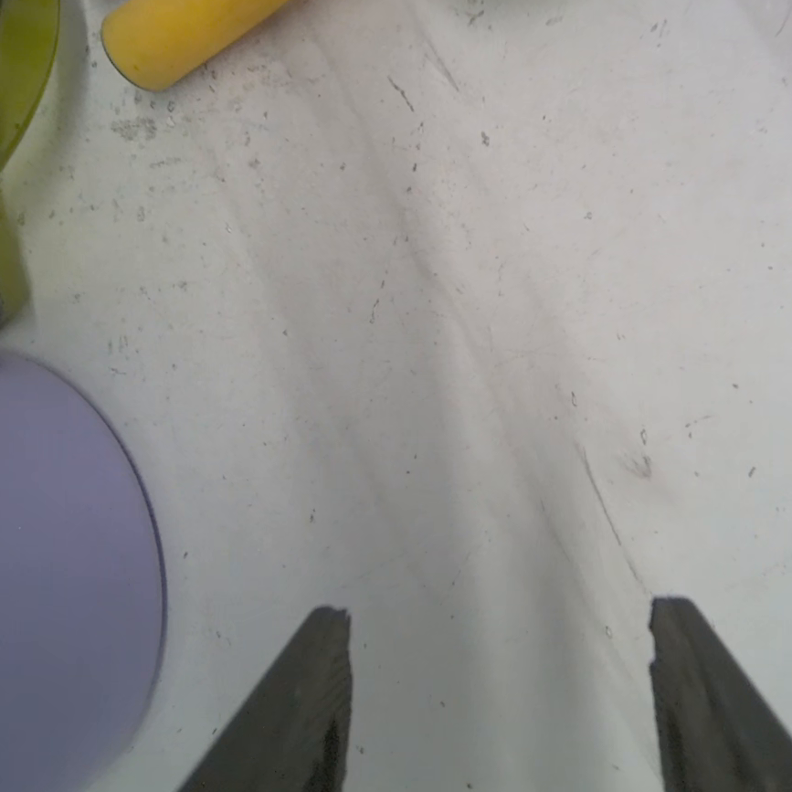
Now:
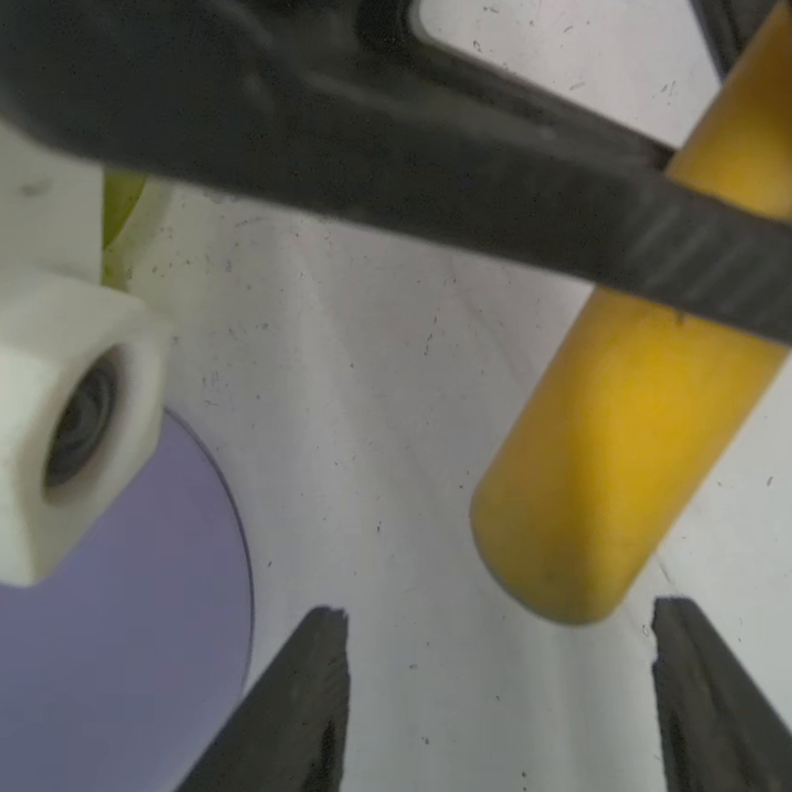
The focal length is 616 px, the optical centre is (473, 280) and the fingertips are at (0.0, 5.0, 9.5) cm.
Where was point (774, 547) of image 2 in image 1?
[753, 544]
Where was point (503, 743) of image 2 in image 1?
[447, 752]
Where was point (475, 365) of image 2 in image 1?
[428, 336]
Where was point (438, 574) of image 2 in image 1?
[379, 568]
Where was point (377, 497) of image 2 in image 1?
[312, 482]
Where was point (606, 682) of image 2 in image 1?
[562, 688]
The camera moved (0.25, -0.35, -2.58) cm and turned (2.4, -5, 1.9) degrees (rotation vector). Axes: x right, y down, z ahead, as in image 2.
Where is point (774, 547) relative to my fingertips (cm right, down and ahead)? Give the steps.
Same point in image 1: (753, 544)
Lens distortion: small
Without the rotation = (753, 544) rotated by (-2.4, 5, -1.9) degrees = (837, 577)
Shift in x = 837 - 774 = 63 px
Pixels from centre = 837 - 473 = 364 px
Depth = (focal length × move right - pixels from centre × move ahead) / shift = (616 × 0.25 - 364 × (-2.58)) / 63 = (154 - (-939.12)) / 63 = 1093.12 / 63 = 17.4 cm
Right of the camera ≈ 8.4 cm
Down from the camera ≈ 7.0 cm
From the fingertips = (right, down, depth) - fingertips = (8.4, 7.0, 17.4) - (0.0, 5.0, 9.5) = (8.4, 2.0, 7.9) cm
Between the fingers? no
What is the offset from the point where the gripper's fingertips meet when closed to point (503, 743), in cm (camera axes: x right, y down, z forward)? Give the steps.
Same point in image 1: (447, 752)
Lens distortion: small
Without the rotation = (447, 752) rotated by (-2.4, 5, -1.9) degrees = (517, 795)
Shift in y = 795 - 743 = 52 px
Pixels from centre = 795 - 280 = 515 px
Depth = (focal length × move down - pixels from centre × move ahead) / shift = (616 × (-0.35) - 515 × (-2.58)) / 52 = (-215.6 - (-1328.7)) / 52 = 1113.1 / 52 = 21.4 cm
Right of the camera ≈ 1.0 cm
Down from the camera ≈ 15.1 cm
From the fingertips = (right, down, depth) - fingertips = (1.0, 15.1, 21.4) - (0.0, 5.0, 9.5) = (1.0, 10.1, 11.9) cm
Between the fingers? no
